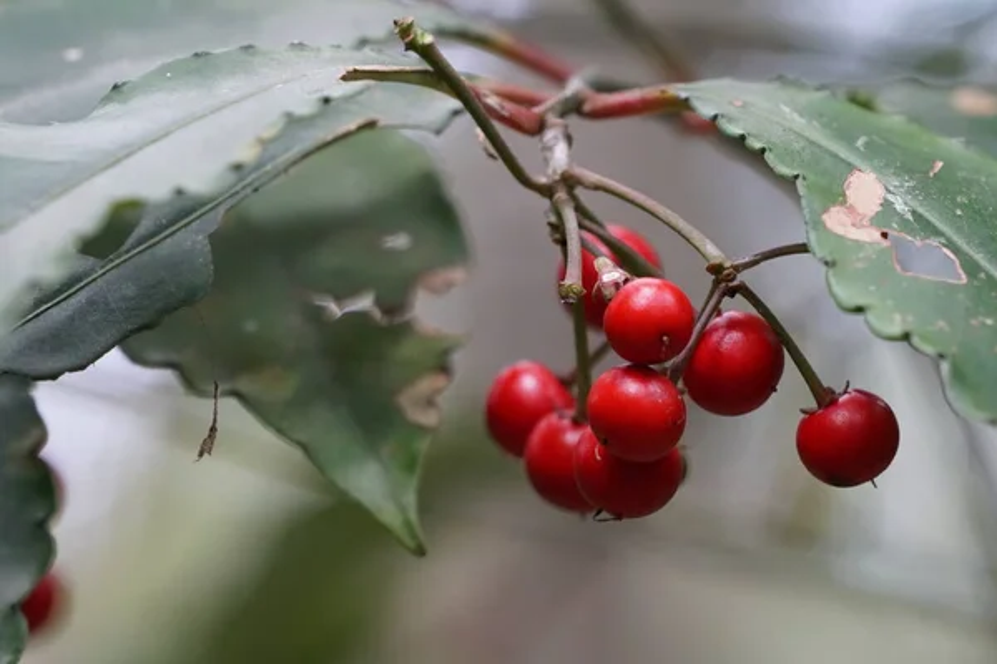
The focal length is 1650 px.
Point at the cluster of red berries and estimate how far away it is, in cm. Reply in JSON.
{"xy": [655, 405], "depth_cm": 11.0}
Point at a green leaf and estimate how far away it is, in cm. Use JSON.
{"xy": [313, 347], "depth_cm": 14.4}
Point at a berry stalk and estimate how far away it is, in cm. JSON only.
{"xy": [466, 98], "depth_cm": 11.6}
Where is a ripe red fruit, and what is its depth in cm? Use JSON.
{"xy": [625, 480], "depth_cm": 11.8}
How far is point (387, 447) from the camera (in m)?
0.139
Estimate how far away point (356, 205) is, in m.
0.156
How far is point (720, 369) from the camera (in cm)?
11.2
